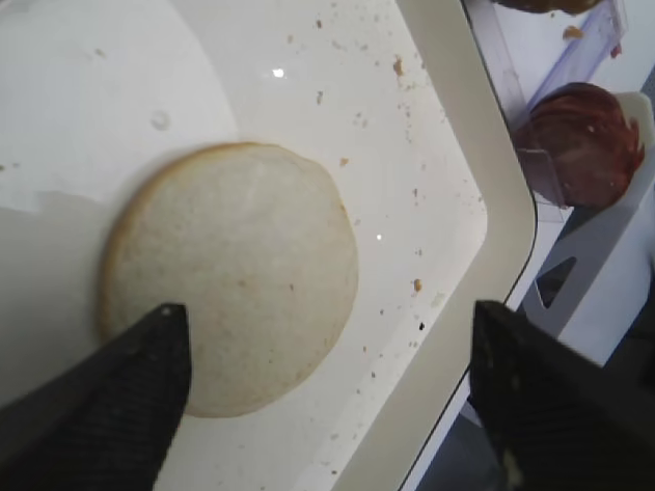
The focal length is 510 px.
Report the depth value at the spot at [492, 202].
281 mm

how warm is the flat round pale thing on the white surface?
can't tell from a photo

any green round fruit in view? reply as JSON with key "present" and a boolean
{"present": false}

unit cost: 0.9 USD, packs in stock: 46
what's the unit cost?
The unit cost is 0.9 USD.

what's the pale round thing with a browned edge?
looks like a bun half

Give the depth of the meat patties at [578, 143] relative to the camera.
249 mm

